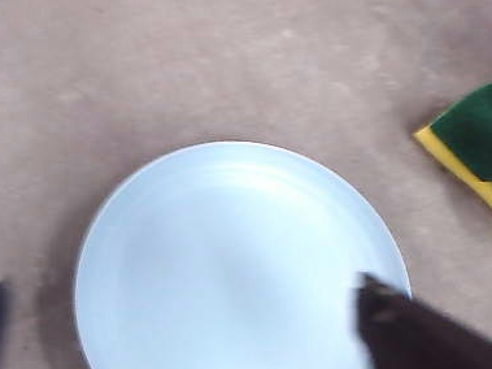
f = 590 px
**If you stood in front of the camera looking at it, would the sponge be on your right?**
no

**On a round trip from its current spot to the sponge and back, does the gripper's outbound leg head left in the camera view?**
no

